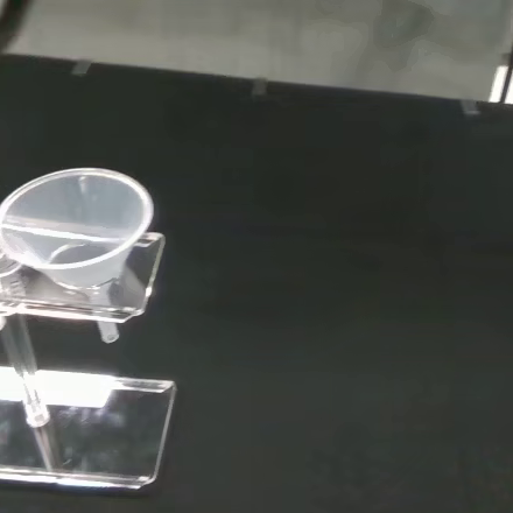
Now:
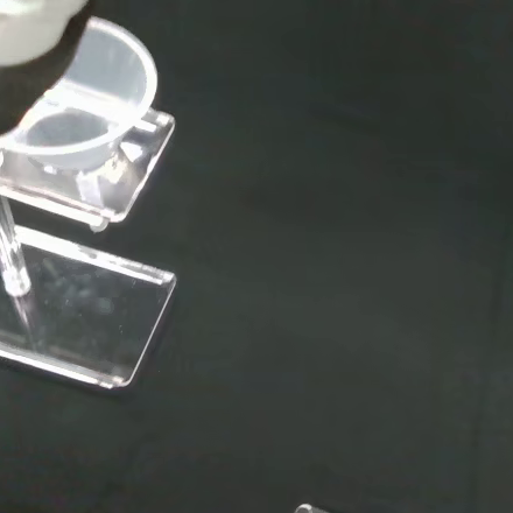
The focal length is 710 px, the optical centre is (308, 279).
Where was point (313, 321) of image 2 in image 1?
[301, 396]
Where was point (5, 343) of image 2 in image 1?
[34, 469]
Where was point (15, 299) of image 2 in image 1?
[37, 429]
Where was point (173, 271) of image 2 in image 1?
[171, 379]
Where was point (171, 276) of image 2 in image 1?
[171, 383]
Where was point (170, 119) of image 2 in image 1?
[161, 236]
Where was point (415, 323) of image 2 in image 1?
[388, 380]
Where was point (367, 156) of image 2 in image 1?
[314, 256]
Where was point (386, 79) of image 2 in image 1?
[314, 195]
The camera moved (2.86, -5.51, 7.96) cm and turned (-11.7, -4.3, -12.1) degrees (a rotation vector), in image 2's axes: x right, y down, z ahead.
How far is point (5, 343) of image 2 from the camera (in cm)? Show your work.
Same point in image 1: (34, 469)
Lens distortion: small
With the camera's turn undone = (34, 469) rotated by (11.7, 4.3, 12.1) degrees = (82, 265)
Parallax in y = 265 - 343 = -78 px
Pixels from centre = 265 - 279 = -14 px
Depth = (focal length * move down - pixels from centre * move ahead) / parallax = (710 * (-5.51) - (-14) * 7.96) / (-78) = (-3912.1 - (-111.44)) / (-78) = -3800.66 / (-78) = 48.7 cm
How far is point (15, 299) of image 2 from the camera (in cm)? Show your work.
Same point in image 1: (37, 429)
Lens distortion: small
With the camera's turn undone = (37, 429) rotated by (11.7, 4.3, 12.1) degrees = (90, 229)
Parallax in x = 90 - 15 = 75 px
Pixels from centre = 90 - 308 = -218 px
Depth = (focal length * move right - pixels from centre * move ahead) / parallax = (710 * 2.86 - (-218) * 7.96) / 75 = (2030.6 - (-1735.28)) / 75 = 3765.88 / 75 = 50.2 cm
